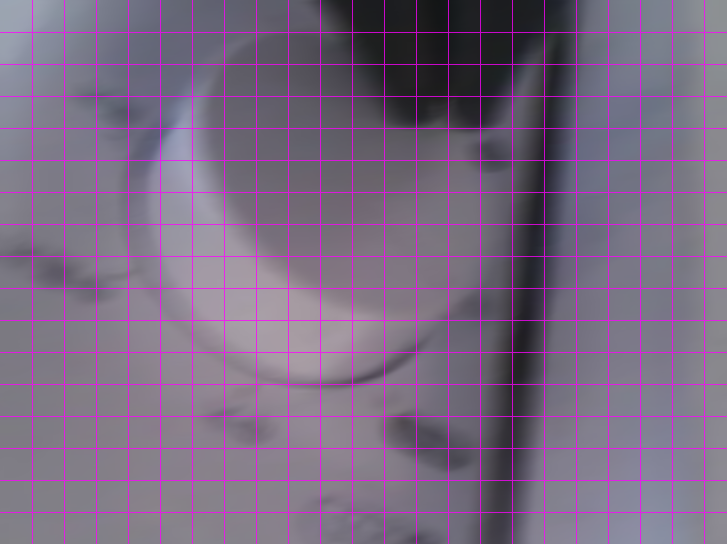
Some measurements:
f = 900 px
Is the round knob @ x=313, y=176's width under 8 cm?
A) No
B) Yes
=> B)
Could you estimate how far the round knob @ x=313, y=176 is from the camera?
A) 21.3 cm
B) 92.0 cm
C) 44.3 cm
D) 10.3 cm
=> D)
